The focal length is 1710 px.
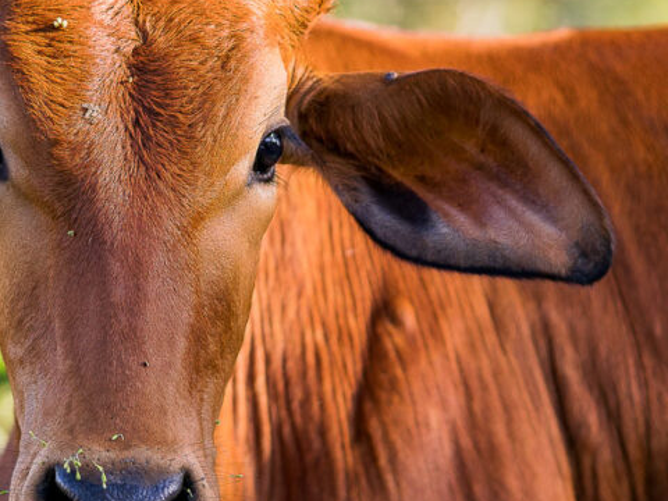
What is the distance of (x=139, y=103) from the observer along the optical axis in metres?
2.28

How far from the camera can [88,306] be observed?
2.21 meters

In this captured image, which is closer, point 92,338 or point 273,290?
point 92,338

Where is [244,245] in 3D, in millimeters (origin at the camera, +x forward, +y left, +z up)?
(2361, 124, 6)

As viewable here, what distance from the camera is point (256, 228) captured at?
239cm

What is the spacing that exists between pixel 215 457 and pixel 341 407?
0.42 metres

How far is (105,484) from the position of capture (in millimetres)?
2087

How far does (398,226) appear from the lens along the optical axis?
254 centimetres

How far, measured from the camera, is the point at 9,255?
234cm

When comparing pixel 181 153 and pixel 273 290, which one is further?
pixel 273 290

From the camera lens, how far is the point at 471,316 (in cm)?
283

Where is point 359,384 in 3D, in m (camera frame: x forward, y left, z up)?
(2.75, -0.04, -0.22)

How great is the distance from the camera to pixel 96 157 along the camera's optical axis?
7.39ft

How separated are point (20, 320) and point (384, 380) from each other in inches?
25.8

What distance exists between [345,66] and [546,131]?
1.76 feet

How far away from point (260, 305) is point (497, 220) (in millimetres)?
466

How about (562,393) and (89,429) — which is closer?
(89,429)

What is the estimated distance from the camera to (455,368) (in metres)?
2.76

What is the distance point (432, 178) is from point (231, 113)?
14.8 inches

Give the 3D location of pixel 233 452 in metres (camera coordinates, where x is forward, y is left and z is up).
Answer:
(2.69, 0.16, -0.32)

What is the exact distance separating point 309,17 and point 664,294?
827 millimetres
